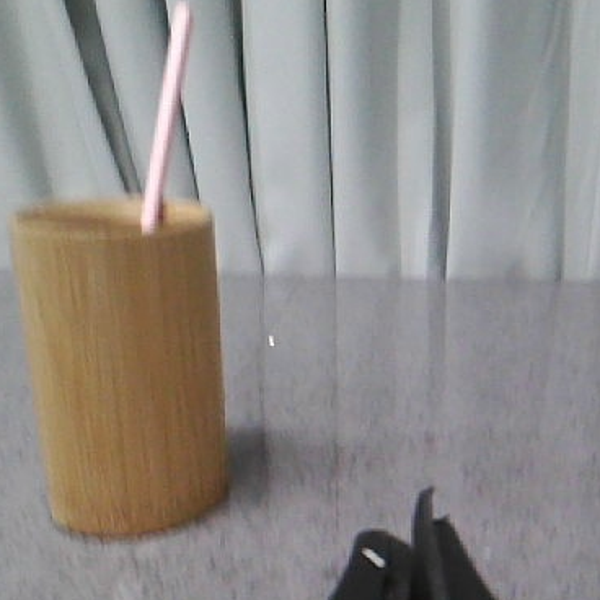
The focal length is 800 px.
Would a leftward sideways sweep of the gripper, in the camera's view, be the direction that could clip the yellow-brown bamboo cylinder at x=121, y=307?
yes
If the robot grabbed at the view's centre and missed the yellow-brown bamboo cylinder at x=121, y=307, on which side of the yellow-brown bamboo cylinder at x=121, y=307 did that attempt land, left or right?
right
